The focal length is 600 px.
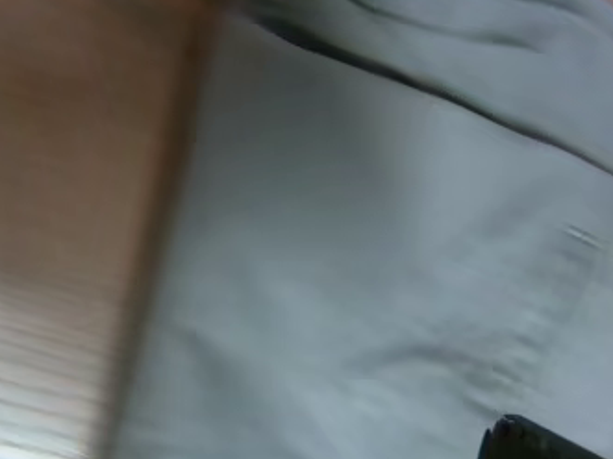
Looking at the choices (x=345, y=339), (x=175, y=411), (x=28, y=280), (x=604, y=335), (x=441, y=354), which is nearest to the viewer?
(x=28, y=280)

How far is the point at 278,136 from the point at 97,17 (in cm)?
7.8

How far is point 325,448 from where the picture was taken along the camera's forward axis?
245 millimetres

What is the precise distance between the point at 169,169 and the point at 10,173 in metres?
0.06

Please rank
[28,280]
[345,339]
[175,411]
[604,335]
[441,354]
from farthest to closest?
[604,335] > [441,354] > [345,339] > [175,411] > [28,280]

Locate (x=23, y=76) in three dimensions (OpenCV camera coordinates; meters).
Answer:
(-0.095, -0.052, 0.190)

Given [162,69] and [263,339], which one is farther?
[263,339]

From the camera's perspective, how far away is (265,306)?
0.761ft

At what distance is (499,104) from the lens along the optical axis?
275 millimetres

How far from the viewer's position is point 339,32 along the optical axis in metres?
0.24

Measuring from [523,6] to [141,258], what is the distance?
196mm

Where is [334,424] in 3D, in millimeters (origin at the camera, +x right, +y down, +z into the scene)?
(10, 79, 247)

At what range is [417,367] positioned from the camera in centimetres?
26.3

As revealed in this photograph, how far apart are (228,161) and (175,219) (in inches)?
1.16

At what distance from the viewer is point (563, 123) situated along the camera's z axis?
0.953 ft

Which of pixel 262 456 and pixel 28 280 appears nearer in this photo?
pixel 28 280

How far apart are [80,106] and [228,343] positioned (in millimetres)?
102

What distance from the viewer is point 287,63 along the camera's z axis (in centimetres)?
23.2

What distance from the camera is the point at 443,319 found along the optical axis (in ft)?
0.88

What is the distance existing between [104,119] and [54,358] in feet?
0.28

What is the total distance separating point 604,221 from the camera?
11.95 inches

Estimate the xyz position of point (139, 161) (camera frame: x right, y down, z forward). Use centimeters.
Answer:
(-5.9, -2.4, 20.8)

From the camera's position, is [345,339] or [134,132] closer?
[134,132]
